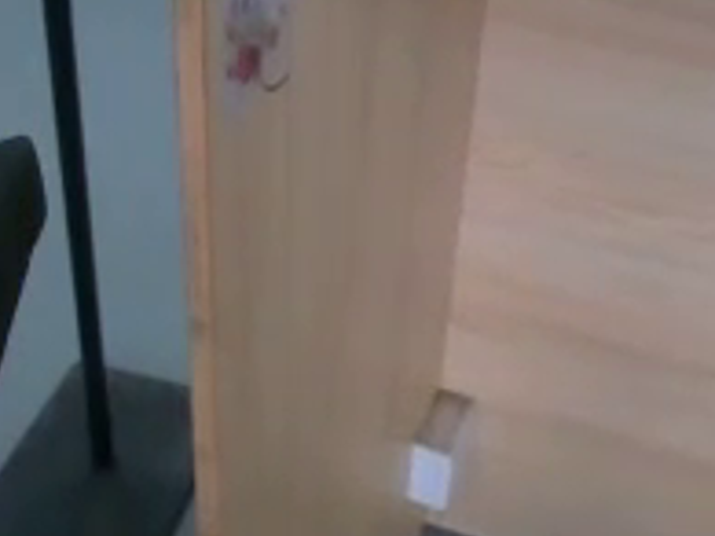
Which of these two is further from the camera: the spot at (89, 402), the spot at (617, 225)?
The spot at (89, 402)
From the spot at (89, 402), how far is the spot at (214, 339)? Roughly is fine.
73 centimeters
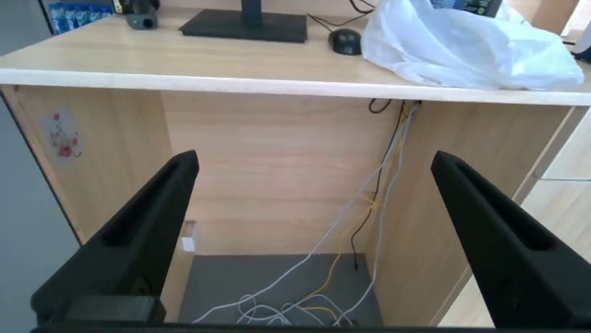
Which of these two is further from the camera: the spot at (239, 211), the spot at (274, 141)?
The spot at (239, 211)
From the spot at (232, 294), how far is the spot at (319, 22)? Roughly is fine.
98 centimeters
